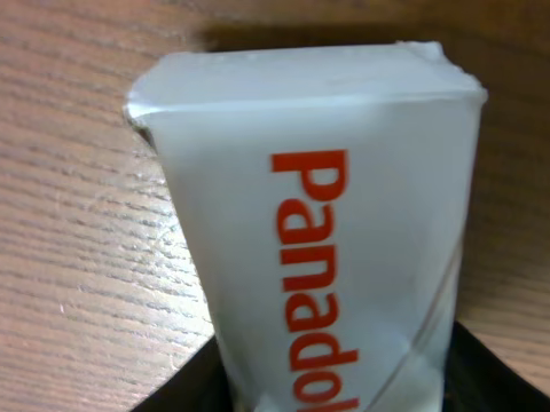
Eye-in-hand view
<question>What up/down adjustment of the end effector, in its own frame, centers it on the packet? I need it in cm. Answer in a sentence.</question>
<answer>Offset is 5.8 centimetres up.</answer>
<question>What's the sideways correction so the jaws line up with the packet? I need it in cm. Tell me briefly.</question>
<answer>Estimate: 0.2 centimetres to the left.</answer>
